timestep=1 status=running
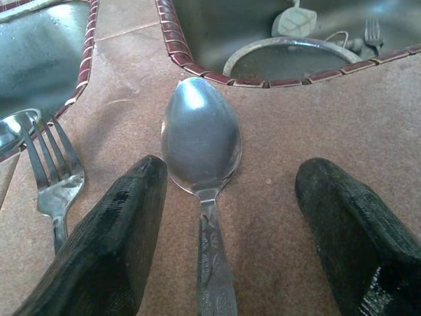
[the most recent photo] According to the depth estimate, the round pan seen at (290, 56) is thirty-seven centimetres from the camera.
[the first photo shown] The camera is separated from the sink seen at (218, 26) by forty-one centimetres.
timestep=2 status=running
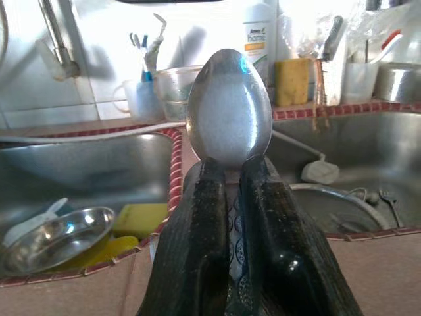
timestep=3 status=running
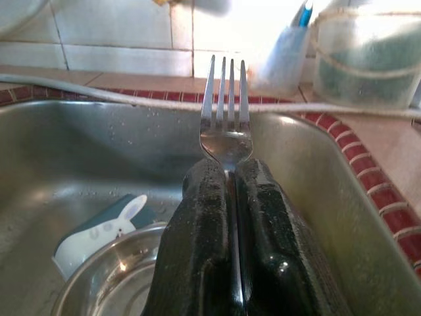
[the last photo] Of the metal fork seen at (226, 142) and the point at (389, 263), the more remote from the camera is the point at (389, 263).
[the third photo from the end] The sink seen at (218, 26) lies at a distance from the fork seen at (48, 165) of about thirty-six centimetres.
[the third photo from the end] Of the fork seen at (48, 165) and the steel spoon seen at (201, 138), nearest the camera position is the steel spoon.
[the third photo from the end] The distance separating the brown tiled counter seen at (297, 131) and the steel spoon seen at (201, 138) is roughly five centimetres.
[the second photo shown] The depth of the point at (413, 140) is forty-nine centimetres.
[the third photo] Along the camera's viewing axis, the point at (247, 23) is thirty-four centimetres out.
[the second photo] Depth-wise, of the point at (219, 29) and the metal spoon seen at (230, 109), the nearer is the metal spoon seen at (230, 109).
